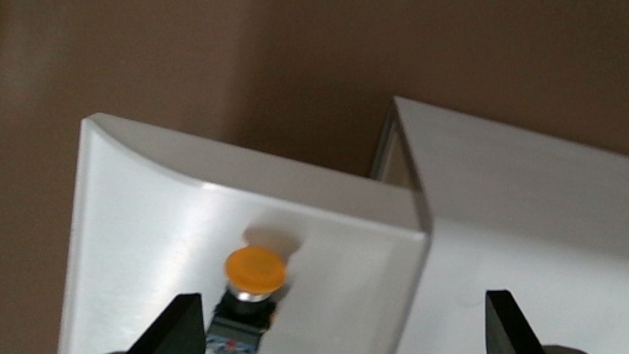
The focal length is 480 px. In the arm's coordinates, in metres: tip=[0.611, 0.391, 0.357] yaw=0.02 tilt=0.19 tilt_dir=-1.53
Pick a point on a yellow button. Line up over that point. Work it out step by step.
Yellow button: pixel (254, 269)
Spot straight below the gripper: (361, 77)
Error right in the image ≈ -0.064 m
Error up in the image ≈ -0.071 m
Image right, in the arm's axes = (cos(yaw), sin(yaw)) = (cos(0.02), sin(0.02)) = (1.000, 0.020)
Image up, in the arm's axes = (-sin(yaw), cos(yaw)) = (-0.020, 1.000)
Move = error right × image right + error up × image up = -0.064 × (1.000, 0.020) + (-0.071) × (-0.020, 1.000) = (-0.063, -0.072) m
New position = tip + move = (0.611, 0.391) + (-0.063, -0.072) = (0.548, 0.319) m
Distance to move = √((-0.063)² + (-0.072)²) = 0.096 m
Lined up already (within 0.02 m)? 0.096 ≥ 0.02, so no
